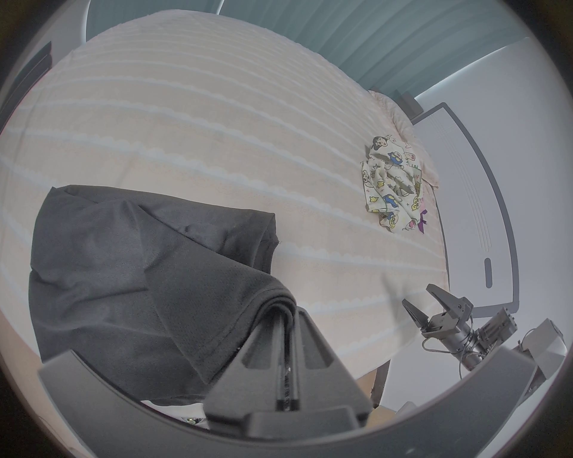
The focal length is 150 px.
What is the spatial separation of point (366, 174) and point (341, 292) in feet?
0.941

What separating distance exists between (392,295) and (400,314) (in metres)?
0.071

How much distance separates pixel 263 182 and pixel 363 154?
0.337m

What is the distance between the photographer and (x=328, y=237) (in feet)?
0.788

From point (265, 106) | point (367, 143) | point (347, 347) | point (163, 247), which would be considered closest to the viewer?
point (163, 247)

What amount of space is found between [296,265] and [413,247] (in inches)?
18.19

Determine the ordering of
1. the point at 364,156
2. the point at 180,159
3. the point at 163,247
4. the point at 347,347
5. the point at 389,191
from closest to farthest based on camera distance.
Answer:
the point at 163,247
the point at 180,159
the point at 347,347
the point at 389,191
the point at 364,156

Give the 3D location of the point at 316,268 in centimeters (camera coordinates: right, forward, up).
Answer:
(4.4, 21.6, -5.6)

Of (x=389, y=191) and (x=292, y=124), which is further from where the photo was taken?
(x=389, y=191)

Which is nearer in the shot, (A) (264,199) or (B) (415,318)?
(A) (264,199)

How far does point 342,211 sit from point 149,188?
11.34 inches

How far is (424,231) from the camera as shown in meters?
0.523

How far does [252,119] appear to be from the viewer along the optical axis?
0.227 meters

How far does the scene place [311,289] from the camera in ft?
0.668

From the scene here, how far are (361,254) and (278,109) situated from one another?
329 mm

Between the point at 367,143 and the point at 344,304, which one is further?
the point at 367,143

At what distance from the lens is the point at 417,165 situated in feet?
1.152

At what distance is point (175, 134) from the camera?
160 millimetres

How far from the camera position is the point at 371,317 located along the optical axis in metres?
0.249

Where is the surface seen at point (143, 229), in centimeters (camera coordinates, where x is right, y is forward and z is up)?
(-13.4, 11.4, 0.0)

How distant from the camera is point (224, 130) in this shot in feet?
0.647

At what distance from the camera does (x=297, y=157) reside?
9.91 inches

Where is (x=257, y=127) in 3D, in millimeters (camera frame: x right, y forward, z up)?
(-47, 227, 169)
